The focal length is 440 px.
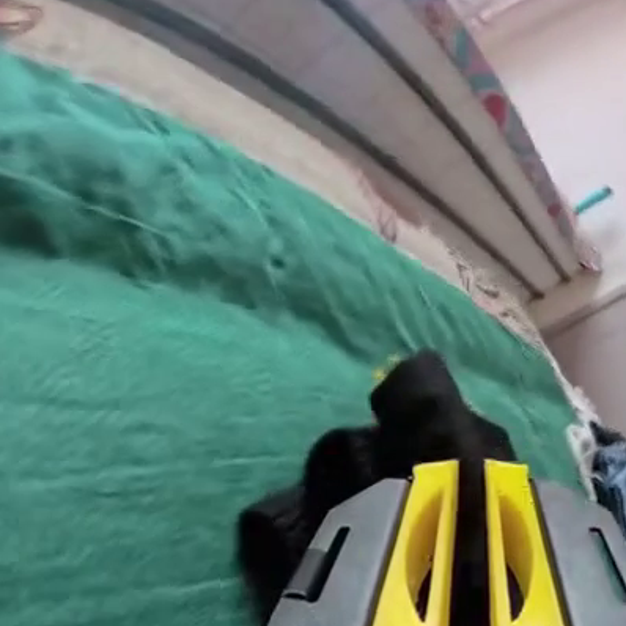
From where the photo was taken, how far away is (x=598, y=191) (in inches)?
111.65

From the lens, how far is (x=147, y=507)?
0.805 feet

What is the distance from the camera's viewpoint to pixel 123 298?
355 millimetres

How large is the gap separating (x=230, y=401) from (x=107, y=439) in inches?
4.25

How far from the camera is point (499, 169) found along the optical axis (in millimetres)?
1908

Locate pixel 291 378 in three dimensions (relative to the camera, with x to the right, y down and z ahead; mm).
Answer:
(-20, 59, 420)

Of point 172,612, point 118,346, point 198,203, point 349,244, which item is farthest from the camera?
point 349,244

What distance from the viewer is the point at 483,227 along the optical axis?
7.445ft

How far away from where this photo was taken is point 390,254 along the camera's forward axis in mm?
748

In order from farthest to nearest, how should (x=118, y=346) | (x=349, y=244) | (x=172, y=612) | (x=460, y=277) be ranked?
(x=460, y=277), (x=349, y=244), (x=118, y=346), (x=172, y=612)

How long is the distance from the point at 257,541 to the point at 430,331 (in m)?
0.51

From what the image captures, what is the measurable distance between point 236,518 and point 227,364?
0.441ft

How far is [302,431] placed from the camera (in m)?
0.38

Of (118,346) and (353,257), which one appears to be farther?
(353,257)

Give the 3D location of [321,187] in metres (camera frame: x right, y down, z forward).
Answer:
(0.006, -0.207, 0.763)

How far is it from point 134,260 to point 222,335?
0.329ft

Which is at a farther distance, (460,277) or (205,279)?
(460,277)

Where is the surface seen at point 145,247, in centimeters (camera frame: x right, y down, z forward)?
(-14.5, -6.2, 39.5)

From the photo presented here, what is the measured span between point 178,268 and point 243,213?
120mm

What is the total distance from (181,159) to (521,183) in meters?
1.95

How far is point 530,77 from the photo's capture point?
11.449 feet

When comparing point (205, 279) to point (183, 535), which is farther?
point (205, 279)

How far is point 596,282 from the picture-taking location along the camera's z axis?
9.392 feet
